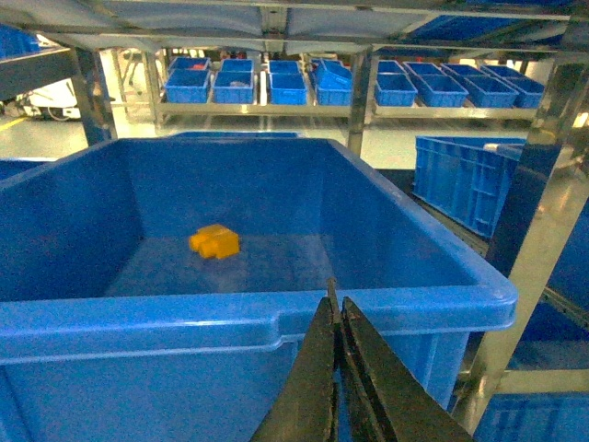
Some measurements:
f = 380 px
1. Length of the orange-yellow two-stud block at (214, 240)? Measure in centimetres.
7.8 cm
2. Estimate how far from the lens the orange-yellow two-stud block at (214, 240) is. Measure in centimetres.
56.6 cm
